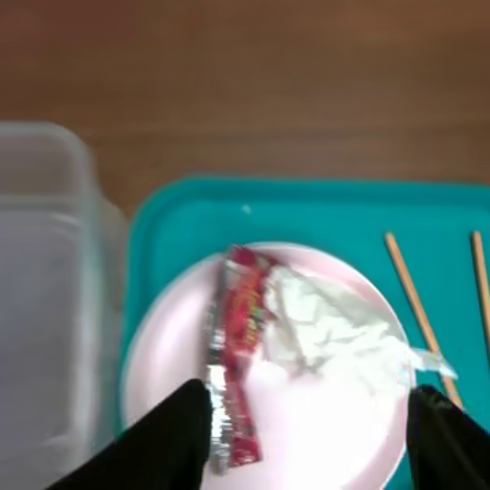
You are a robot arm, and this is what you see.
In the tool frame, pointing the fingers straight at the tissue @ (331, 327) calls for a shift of 0.5in right and 4.4in down.
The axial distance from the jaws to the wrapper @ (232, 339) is 5.7in.
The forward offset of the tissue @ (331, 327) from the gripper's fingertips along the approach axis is 7.0in.
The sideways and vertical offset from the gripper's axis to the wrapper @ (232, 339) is 1.9in left and 3.8in down.
